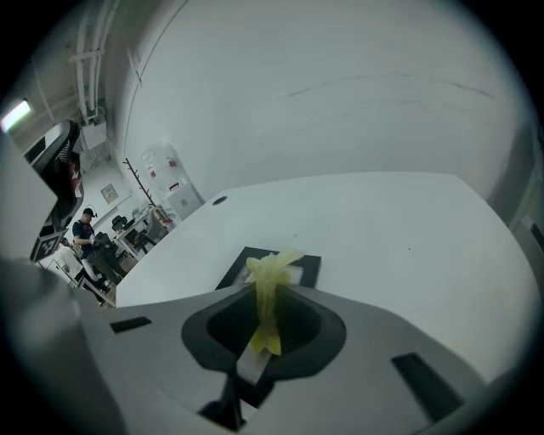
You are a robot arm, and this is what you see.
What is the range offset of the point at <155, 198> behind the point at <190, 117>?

44.4 inches

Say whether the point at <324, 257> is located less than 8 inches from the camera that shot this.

yes

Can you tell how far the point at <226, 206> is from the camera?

16.1 inches

